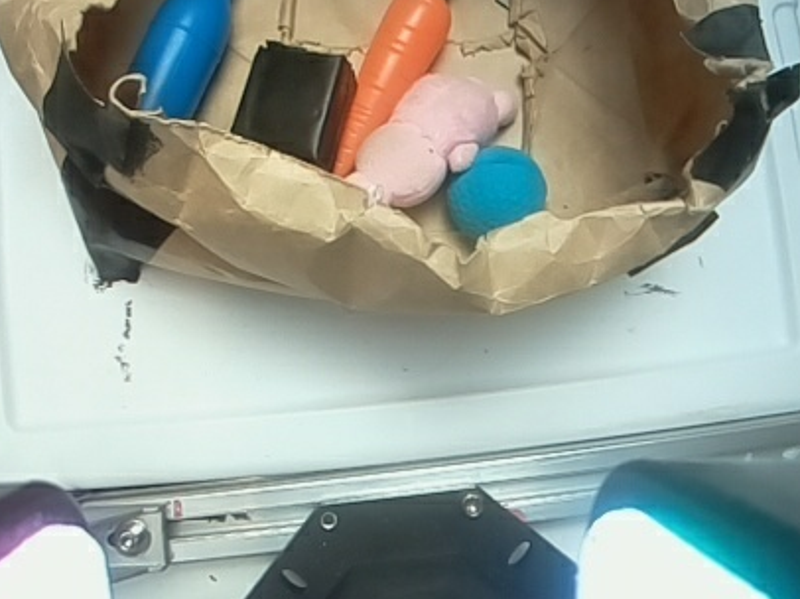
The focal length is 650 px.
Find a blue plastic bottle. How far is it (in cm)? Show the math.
Position in the image: (188, 36)
Edge pixels: (161, 5), (227, 36)
Span in the image = √((227 - 161)² + (36 - 5)²) = 73 px
Physical span ≈ 3.1 cm
Depth = focal length · physical span / span in the image = 650 · 3.1 / 73 = 27.6 cm
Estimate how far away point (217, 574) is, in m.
0.282
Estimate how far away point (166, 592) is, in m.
0.282
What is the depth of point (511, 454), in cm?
28.4
